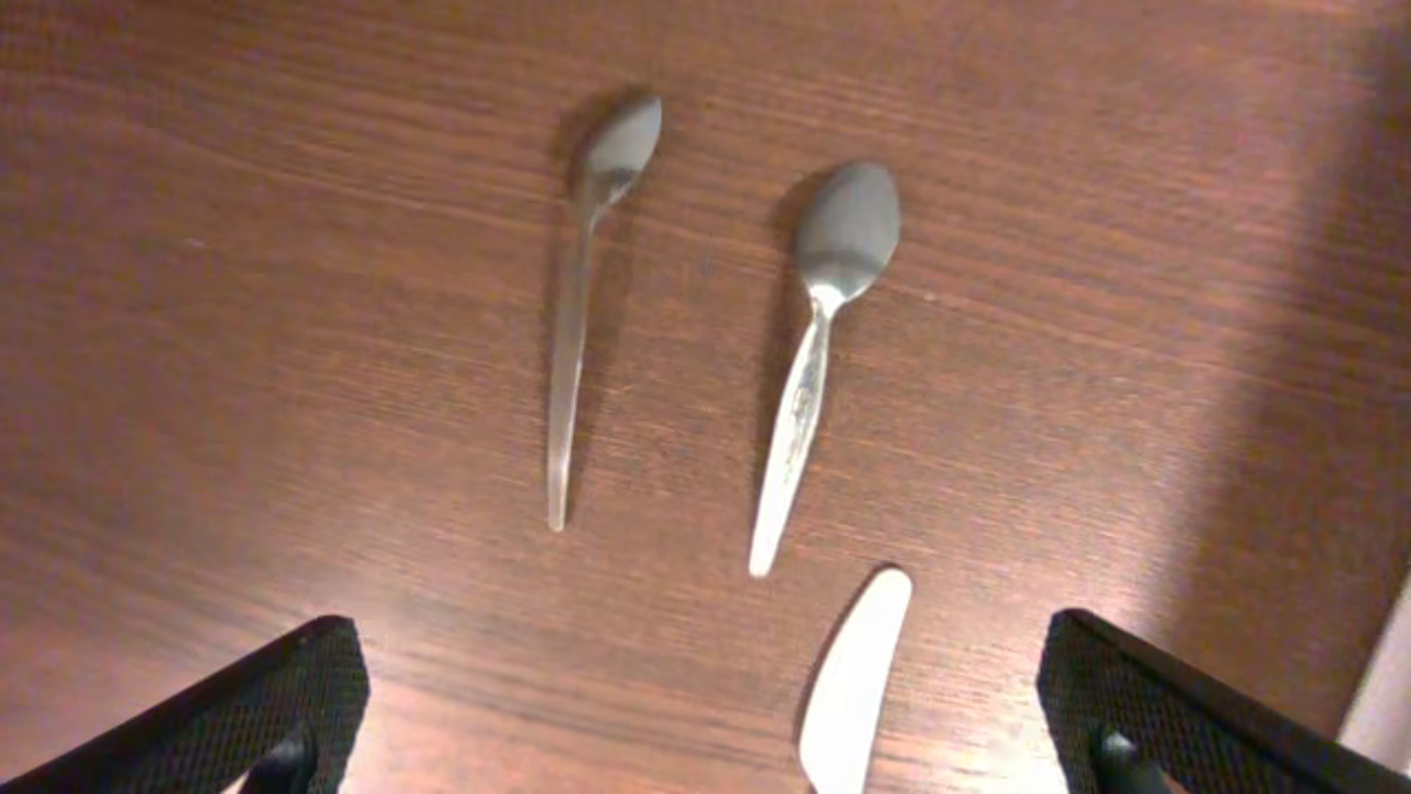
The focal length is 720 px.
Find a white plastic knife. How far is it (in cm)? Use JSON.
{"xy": [849, 702], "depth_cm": 23.9}
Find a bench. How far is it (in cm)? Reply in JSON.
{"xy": [265, 265], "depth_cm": 23.1}
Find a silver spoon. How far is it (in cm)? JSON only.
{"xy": [805, 376], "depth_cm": 22.3}
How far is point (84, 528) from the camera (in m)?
0.251
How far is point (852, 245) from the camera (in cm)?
20.9
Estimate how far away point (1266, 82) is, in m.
0.207
